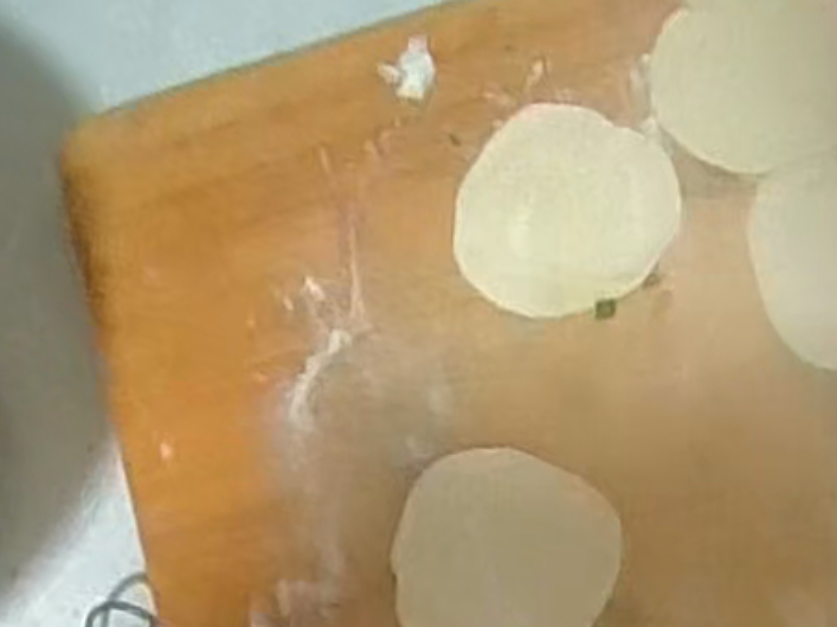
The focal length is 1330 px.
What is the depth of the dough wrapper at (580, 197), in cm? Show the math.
Edges: (453, 209), (681, 209)
Real size: about 7.4 cm
Size in pixels = 681 - 453 = 228 px
Depth = focal length * real size / size in pixels = 1330 * 7.4 / 228 = 43.2 cm
